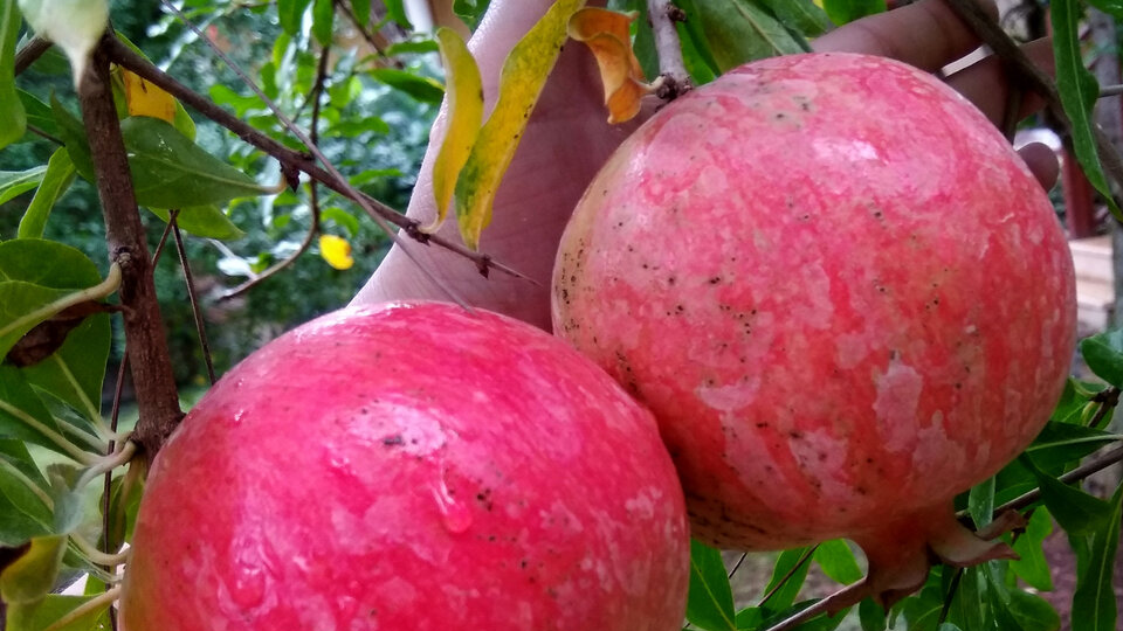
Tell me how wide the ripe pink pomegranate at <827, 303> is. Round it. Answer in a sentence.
From the image, the width of the ripe pink pomegranate at <827, 303> is estimated at 3 in.
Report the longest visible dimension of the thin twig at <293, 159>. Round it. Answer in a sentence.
The physical length of the thin twig at <293, 159> comes to roughly 3 in.
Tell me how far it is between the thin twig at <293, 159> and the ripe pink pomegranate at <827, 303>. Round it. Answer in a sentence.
The direct distance between the thin twig at <293, 159> and the ripe pink pomegranate at <827, 303> works out to 4 in.
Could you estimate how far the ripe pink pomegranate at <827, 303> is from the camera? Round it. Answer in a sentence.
The depth at the ripe pink pomegranate at <827, 303> is 11 in.
